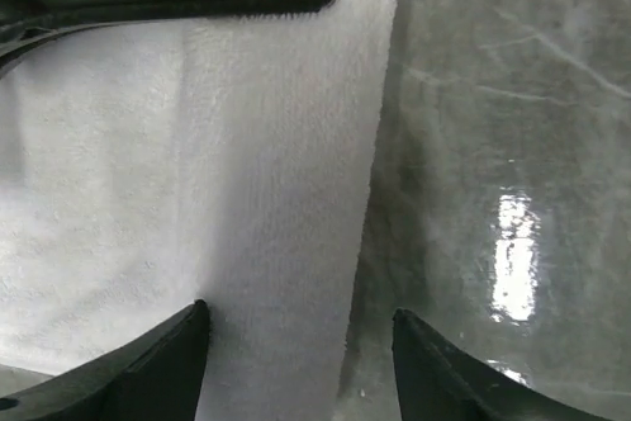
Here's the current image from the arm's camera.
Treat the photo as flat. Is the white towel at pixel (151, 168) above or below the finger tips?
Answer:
above
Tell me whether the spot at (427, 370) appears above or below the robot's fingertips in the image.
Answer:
below
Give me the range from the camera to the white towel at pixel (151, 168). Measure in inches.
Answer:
7.5
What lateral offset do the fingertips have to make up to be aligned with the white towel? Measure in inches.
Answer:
2.4 to the left
